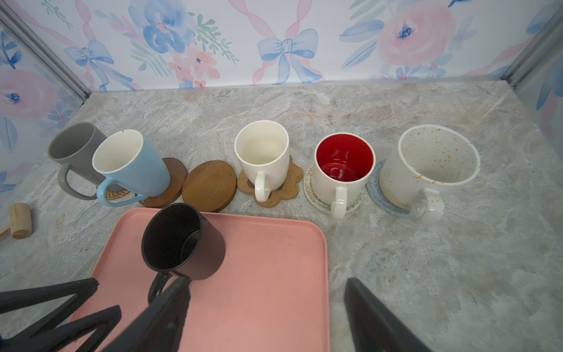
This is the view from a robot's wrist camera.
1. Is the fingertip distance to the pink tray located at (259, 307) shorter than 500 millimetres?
Yes
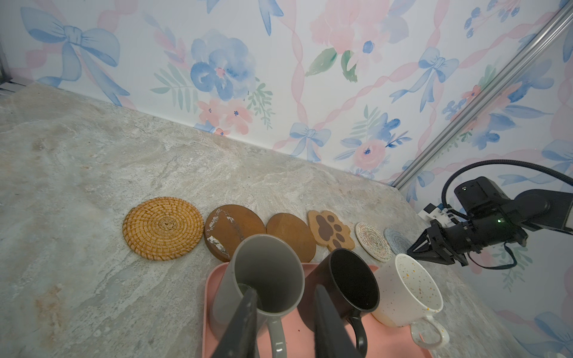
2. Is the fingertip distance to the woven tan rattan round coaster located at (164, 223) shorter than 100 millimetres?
No
